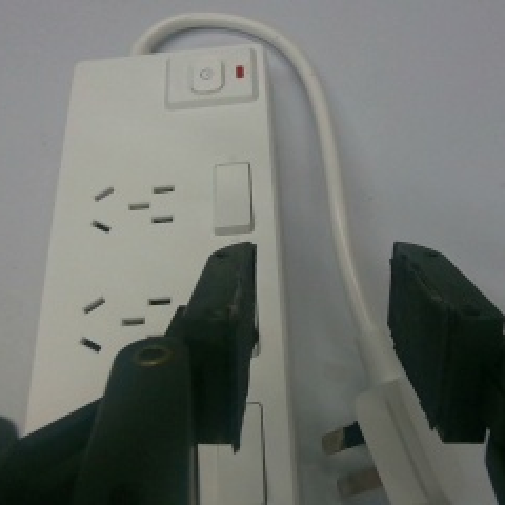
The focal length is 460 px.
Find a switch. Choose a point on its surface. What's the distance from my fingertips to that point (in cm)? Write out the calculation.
Where the fingertips would meet: at (319, 287), depth ≈ 11.2 cm
Switch: at (232, 192), depth ≈ 16.8 cm
Forward = object depth - fingertip depth = 16.8 - 11.2 = 5.6 cm
Right of the fingertips ≈ -2.7 cm
Down from the fingertips ≈ -3.1 cm
Distance = √(forward² + right² + down²) = √(5.6² + (-2.7)² + (-3.1)²) = 6.9 cm
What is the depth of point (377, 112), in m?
0.21
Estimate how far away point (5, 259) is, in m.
0.19
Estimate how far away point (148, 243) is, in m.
0.16
